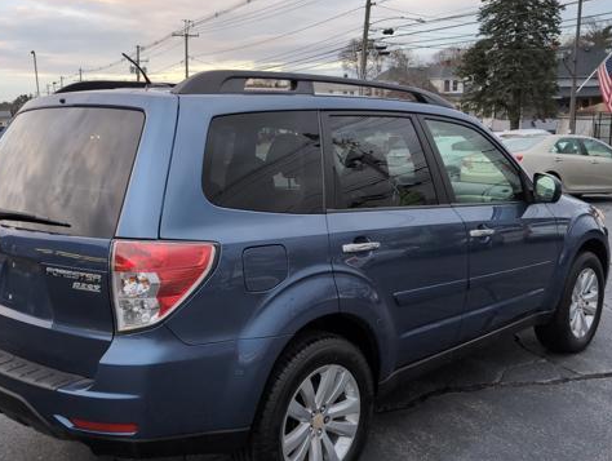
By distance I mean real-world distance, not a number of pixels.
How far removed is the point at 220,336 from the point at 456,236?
161 cm

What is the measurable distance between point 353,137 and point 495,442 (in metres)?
1.81

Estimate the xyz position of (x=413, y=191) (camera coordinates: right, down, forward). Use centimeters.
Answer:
(57, -20, 336)

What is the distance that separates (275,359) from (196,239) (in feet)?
1.95

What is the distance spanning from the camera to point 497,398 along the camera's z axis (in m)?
3.98

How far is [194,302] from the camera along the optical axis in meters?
2.28

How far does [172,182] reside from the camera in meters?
2.35

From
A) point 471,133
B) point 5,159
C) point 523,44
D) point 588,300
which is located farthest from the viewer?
point 523,44

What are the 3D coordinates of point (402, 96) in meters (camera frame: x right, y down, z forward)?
(0.54, -0.76, 3.62)

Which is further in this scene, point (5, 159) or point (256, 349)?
point (5, 159)

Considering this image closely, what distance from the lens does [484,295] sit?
146 inches

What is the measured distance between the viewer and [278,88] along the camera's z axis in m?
3.00

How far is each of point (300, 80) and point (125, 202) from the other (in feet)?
3.69

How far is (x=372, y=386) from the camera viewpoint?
3020 mm

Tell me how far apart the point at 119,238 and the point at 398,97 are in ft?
6.34

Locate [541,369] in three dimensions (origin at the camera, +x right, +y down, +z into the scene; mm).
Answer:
(1664, 986, 4451)

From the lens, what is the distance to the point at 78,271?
2312 mm

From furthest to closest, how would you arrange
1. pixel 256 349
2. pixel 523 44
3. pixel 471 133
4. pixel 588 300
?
pixel 523 44
pixel 588 300
pixel 471 133
pixel 256 349

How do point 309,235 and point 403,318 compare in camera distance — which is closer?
point 309,235

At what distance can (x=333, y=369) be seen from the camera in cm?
281

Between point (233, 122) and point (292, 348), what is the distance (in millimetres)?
974

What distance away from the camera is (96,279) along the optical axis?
89.4 inches

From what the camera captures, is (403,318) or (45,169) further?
(403,318)
